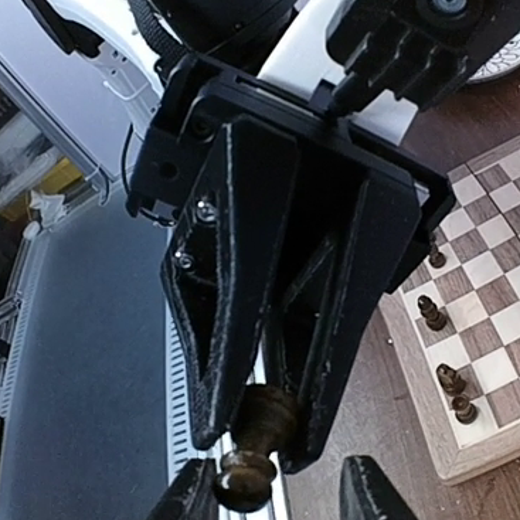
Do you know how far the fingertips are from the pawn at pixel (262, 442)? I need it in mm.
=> 10 mm.
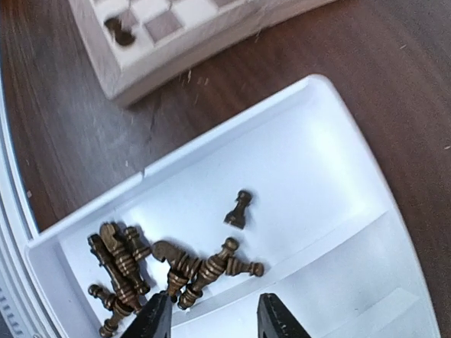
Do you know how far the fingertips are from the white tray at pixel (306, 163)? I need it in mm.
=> 132 mm.
